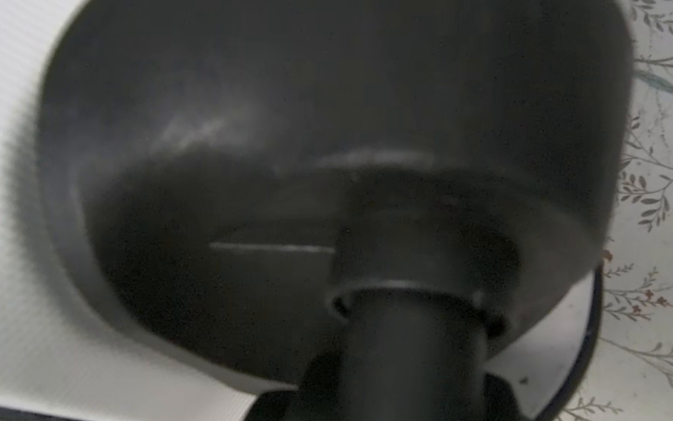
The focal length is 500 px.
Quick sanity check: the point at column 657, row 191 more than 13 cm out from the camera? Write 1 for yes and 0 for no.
1
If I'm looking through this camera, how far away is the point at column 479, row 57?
The camera is 5.3 cm from the point at column 479, row 57.
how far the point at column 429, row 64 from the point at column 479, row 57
About 0.5 cm, straight-line.
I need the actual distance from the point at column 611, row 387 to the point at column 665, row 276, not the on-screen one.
Straight line: 6.4 cm.
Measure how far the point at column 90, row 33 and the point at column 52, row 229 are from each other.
Best guess: 2.3 cm.
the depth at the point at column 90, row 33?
Around 6.6 cm.
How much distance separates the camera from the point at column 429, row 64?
Its depth is about 5.3 cm.
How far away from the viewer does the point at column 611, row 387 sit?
Roughly 23.3 cm from the viewpoint.
